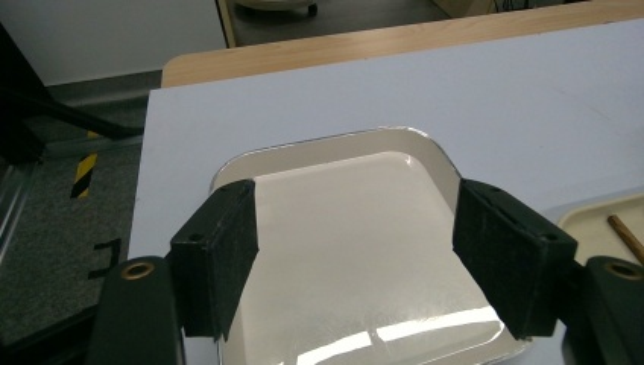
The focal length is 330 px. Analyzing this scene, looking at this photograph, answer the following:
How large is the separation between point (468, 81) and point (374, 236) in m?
0.19

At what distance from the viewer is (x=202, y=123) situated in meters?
0.26

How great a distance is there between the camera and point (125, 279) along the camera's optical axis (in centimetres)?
6.2

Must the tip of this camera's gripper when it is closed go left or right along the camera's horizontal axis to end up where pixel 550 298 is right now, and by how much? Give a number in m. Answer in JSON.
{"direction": "right", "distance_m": 0.037}

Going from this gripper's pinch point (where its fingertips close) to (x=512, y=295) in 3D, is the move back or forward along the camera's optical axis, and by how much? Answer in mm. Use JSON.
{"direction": "back", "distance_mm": 38}

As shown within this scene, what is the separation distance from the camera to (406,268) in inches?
7.18

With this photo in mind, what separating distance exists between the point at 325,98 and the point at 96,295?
0.85 meters

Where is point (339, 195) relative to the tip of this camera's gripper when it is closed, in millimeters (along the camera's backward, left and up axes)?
(-103, -1, -2)

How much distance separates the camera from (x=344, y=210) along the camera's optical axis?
0.682ft

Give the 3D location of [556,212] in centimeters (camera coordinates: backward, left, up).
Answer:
(-20.6, -14.9, -1.9)

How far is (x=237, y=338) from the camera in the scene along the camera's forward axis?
0.16m

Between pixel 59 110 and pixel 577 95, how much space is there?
1267 mm

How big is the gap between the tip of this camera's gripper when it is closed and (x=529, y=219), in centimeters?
5.3

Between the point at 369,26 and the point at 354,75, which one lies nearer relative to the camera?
the point at 354,75

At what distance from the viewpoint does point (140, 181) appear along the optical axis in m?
0.22

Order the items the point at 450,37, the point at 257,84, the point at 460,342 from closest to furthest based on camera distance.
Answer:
the point at 460,342
the point at 257,84
the point at 450,37

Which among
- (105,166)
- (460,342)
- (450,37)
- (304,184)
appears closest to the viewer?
(460,342)

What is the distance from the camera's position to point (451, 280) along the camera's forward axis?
6.98 inches

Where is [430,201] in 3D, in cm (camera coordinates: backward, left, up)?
(-21.1, -7.0, -1.3)

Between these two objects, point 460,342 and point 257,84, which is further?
point 257,84

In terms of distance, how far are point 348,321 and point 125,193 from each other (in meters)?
1.04

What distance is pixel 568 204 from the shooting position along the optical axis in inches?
8.27

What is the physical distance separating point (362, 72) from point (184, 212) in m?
0.20

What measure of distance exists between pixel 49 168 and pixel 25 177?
2.62 inches

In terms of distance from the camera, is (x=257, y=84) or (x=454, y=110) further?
(x=257, y=84)

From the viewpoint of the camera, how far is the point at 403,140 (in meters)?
0.23

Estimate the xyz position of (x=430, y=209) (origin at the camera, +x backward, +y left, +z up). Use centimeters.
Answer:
(-20.8, -6.9, -1.7)
